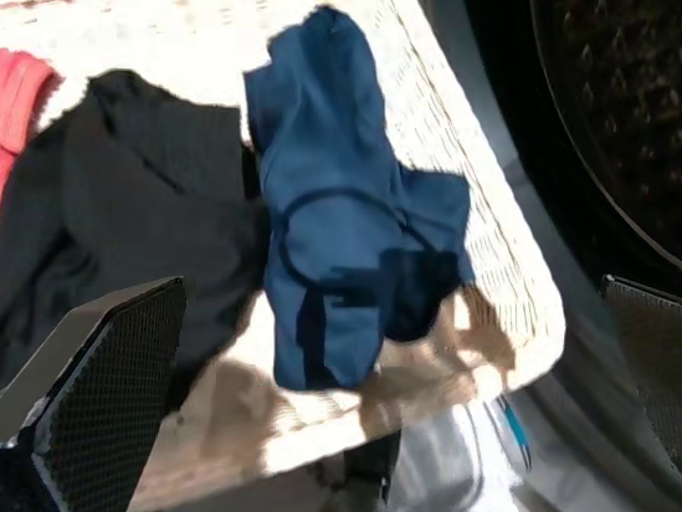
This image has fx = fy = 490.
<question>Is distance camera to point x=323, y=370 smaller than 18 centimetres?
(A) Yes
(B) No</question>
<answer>B</answer>
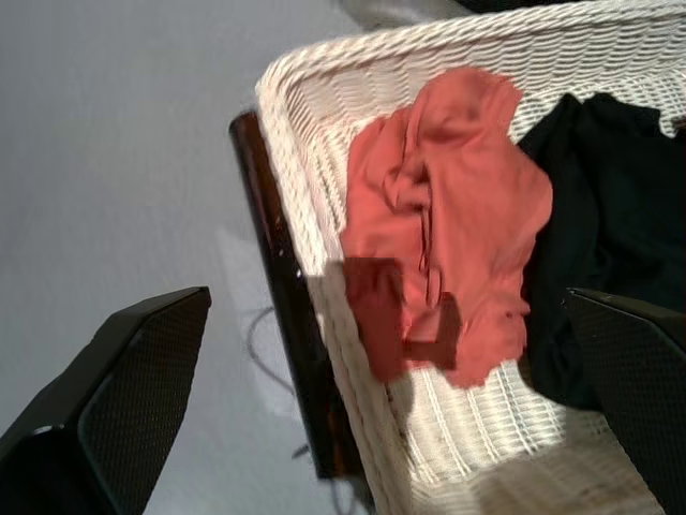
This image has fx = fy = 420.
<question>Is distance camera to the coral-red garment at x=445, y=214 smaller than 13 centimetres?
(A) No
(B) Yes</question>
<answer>A</answer>
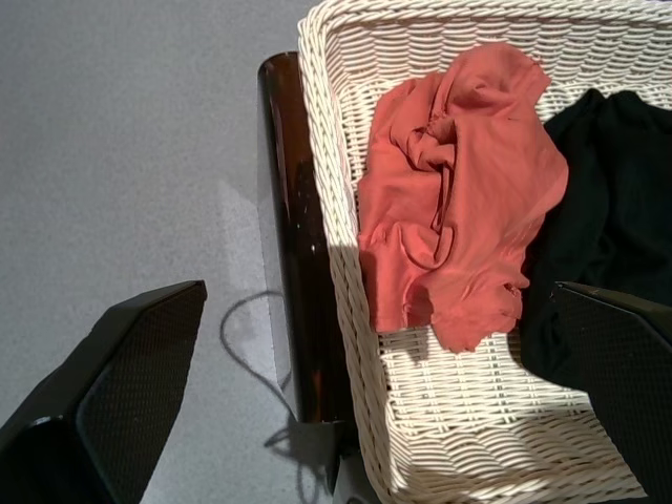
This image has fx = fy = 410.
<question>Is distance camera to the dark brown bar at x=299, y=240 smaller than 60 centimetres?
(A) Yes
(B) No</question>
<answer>A</answer>
